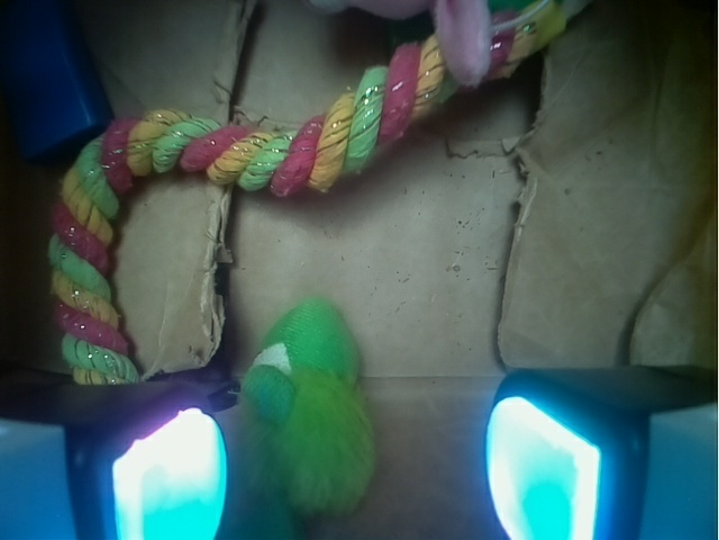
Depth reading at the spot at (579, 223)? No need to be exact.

approx. 14 centimeters

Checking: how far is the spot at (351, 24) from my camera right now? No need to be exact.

approx. 13 centimeters

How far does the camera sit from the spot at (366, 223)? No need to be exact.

approx. 14 centimeters

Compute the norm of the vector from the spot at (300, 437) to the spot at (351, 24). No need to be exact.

approx. 13 centimeters

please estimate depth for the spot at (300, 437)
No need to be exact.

approx. 9 centimeters

